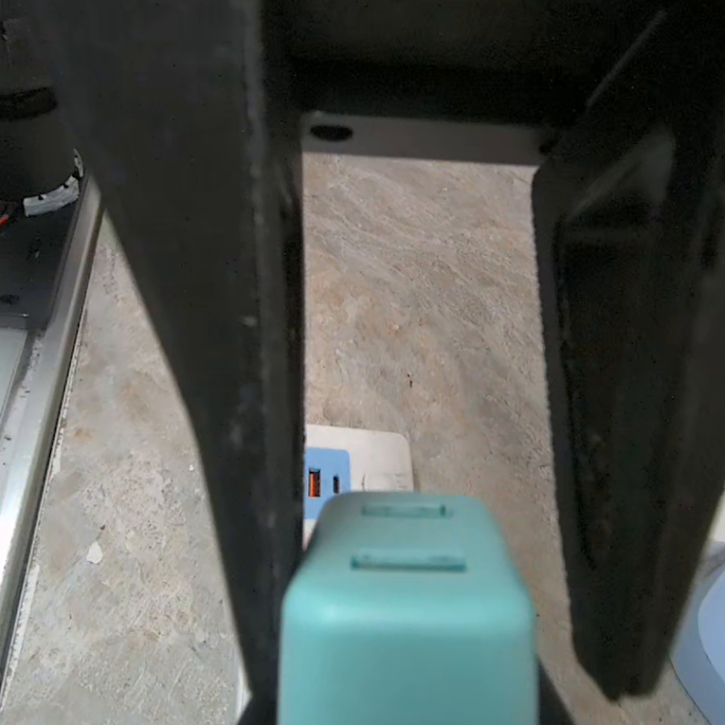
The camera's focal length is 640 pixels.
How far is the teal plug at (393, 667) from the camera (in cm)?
6.0
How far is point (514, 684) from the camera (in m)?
0.060
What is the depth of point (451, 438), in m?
0.374
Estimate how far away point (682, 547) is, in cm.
6.6
